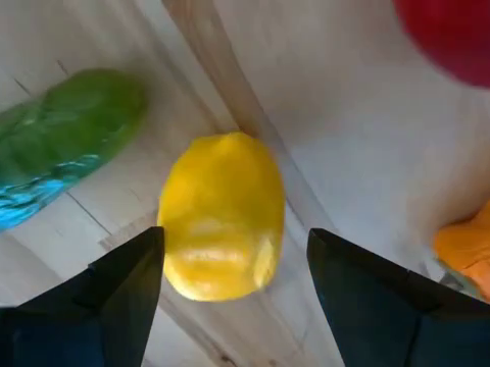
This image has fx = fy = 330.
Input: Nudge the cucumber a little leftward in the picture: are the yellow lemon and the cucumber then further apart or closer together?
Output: further apart
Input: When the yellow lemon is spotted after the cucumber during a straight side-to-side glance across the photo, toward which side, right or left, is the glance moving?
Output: right
